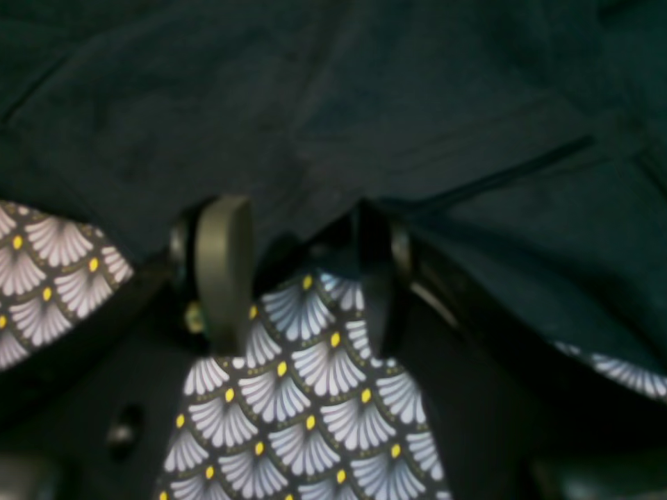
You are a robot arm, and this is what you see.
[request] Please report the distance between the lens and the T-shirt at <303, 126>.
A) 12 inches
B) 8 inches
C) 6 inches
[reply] C)
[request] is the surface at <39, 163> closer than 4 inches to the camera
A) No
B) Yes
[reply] A)
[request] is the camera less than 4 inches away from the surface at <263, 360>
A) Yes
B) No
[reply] B)
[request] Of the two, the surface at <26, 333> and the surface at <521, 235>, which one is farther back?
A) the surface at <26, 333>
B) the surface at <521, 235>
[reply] A)
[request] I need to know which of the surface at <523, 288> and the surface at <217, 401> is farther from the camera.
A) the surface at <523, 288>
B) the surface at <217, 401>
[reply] B)
